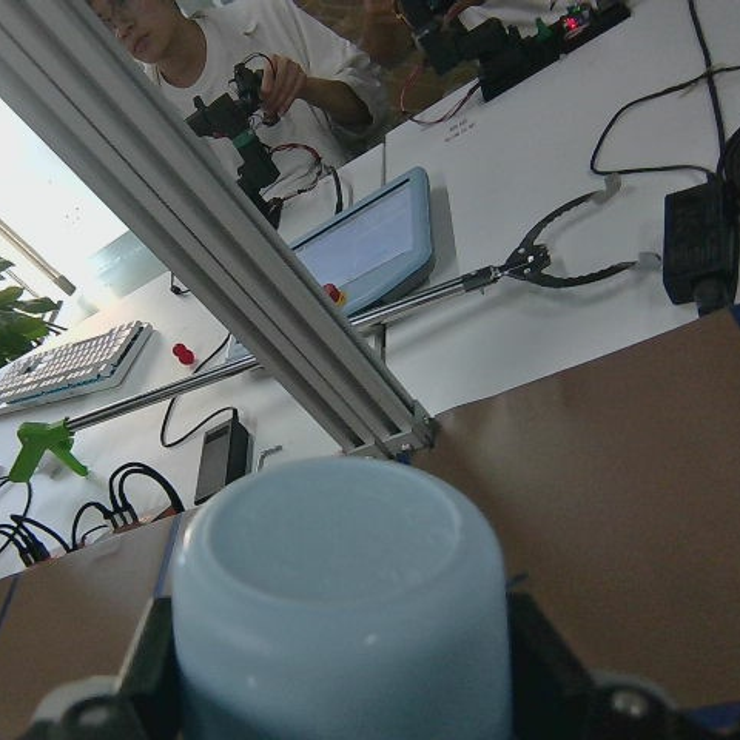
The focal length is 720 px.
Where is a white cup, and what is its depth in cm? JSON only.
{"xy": [338, 581], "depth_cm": 11.1}
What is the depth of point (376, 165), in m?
1.076
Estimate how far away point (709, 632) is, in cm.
34.9
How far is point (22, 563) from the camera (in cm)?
96.0
